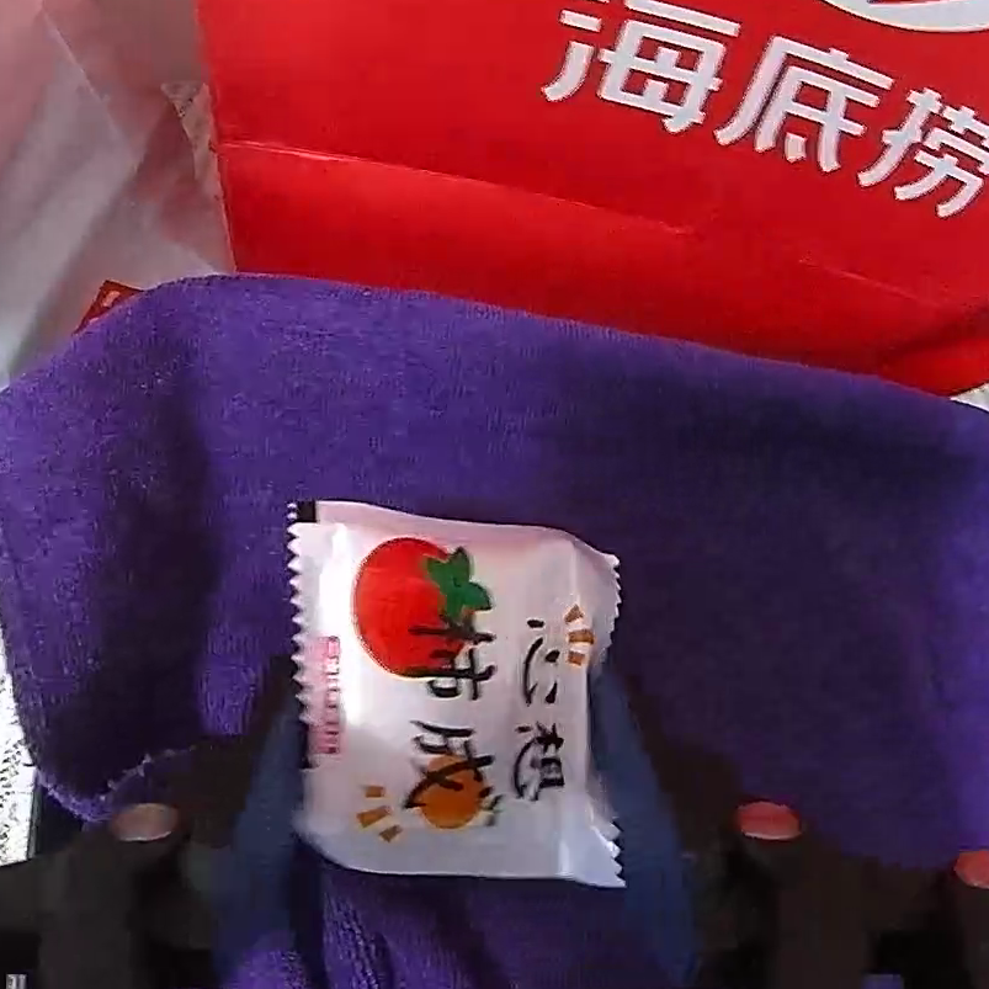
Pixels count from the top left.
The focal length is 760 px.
Relative to the photo, should the purple towel seen at (776, 493) be pushed down or up so it arrives at the small white snack packet seen at (456, 690)?
Answer: Down
Is the small white snack packet seen at (456, 690) found to the left or right of the purple towel seen at (776, 493) in this wrist-cam image?
Answer: Left
If the robot picked up the small white snack packet seen at (456, 690) and set it down at the purple towel seen at (776, 493), would the object move farther from the camera or closer to the camera?
Answer: Farther
Looking at the gripper camera image, is the small white snack packet seen at (456, 690) narrower than 9 cm? Answer yes or no.
Answer: Yes
